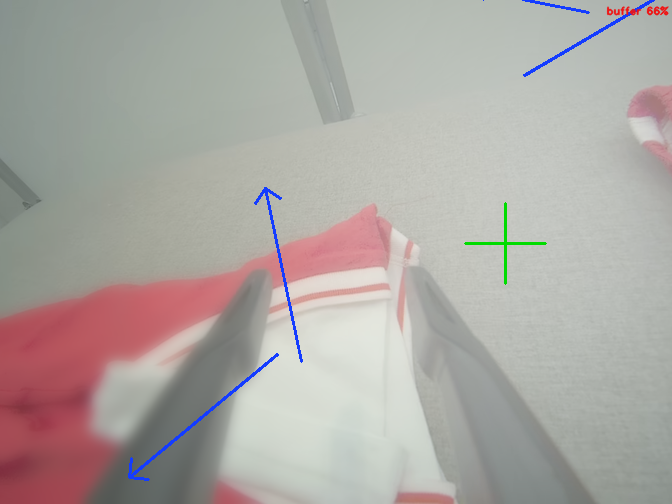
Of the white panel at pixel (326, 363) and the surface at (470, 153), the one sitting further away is the surface at (470, 153).
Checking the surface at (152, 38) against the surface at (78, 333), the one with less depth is the surface at (78, 333).
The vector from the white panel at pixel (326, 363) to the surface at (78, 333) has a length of 17 cm.
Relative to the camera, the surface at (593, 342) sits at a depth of 15 cm.
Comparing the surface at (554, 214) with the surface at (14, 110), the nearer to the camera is the surface at (554, 214).
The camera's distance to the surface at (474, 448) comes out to 6 cm.
